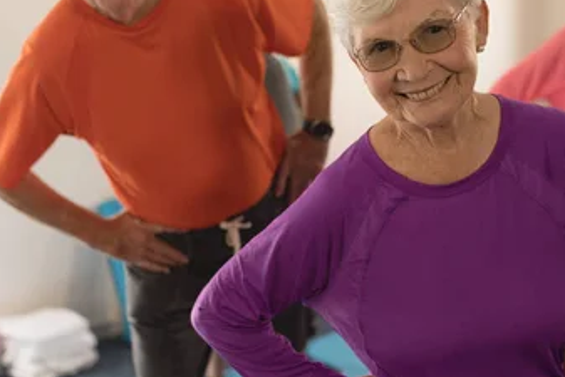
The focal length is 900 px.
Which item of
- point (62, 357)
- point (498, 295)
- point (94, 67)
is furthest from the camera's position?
point (62, 357)

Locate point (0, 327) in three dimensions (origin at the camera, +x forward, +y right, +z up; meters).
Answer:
(3.68, -1.13, -0.56)

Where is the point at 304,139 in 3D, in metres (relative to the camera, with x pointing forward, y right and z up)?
(2.08, 0.05, 0.11)

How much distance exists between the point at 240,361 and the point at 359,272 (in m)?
0.21

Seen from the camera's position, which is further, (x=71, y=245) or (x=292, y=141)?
(x=71, y=245)

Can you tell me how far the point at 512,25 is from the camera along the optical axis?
6.08 metres

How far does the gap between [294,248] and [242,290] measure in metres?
0.09

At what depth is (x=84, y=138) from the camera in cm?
195

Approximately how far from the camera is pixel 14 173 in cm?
193

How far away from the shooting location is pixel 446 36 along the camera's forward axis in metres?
1.13

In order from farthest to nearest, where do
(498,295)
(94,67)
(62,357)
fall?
1. (62,357)
2. (94,67)
3. (498,295)

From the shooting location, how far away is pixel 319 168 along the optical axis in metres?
2.10

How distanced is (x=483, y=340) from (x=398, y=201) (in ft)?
0.69

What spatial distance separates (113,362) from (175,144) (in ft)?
7.12

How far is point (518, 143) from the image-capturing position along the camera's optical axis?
3.87 feet

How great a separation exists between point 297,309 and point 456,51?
1.03 meters

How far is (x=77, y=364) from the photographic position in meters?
3.69

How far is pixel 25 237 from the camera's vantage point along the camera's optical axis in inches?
151

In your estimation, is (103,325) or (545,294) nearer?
(545,294)

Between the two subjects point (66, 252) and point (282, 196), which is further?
point (66, 252)

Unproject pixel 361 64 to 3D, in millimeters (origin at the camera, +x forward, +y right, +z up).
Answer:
(1169, 102, 161)

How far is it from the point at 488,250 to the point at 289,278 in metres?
0.26

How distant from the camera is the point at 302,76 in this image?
2.14m
